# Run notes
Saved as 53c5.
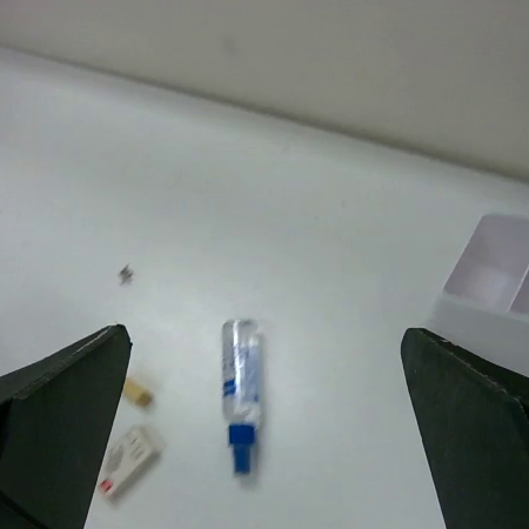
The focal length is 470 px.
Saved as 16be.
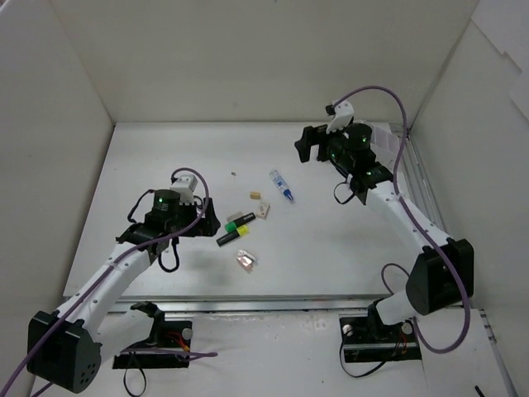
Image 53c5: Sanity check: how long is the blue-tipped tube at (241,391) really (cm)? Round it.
Roughly 13 centimetres
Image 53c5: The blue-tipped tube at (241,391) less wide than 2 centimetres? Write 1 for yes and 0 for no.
0
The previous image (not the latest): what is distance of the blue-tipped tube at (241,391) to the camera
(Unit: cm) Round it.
Roughly 38 centimetres
